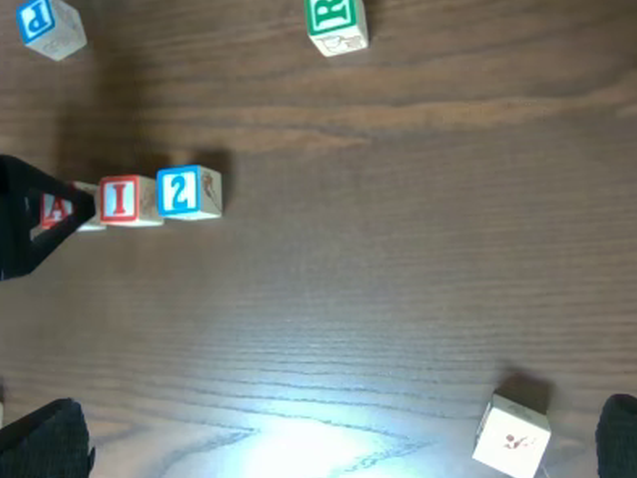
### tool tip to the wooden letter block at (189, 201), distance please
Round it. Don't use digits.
Twenty-five centimetres.

